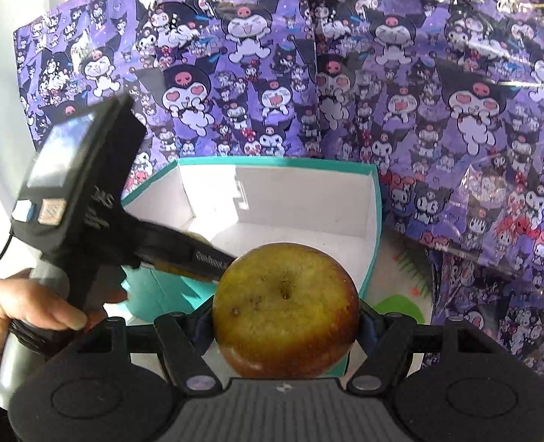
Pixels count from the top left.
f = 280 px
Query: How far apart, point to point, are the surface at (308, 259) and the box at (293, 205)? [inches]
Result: 10.8 inches
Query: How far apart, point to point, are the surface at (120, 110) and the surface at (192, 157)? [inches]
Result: 11.3 inches
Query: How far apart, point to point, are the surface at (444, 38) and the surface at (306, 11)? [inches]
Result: 6.8 inches
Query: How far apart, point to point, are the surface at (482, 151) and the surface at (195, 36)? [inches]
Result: 13.8 inches
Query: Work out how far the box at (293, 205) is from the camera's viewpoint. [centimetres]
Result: 38.6 centimetres
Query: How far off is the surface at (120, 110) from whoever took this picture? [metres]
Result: 0.116 metres
